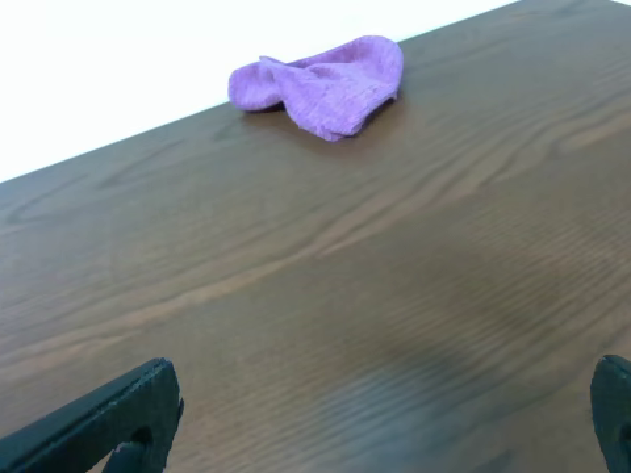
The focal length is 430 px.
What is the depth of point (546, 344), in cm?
24.1
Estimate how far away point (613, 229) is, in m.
0.291
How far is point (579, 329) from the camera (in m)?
0.244
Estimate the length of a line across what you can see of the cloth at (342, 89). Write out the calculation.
Real size ≈ 19.5 cm
Opposite edges: (242, 109), (400, 78)
Apparent size = √((400 − 242)² + (109 − 78)²) = 161 px
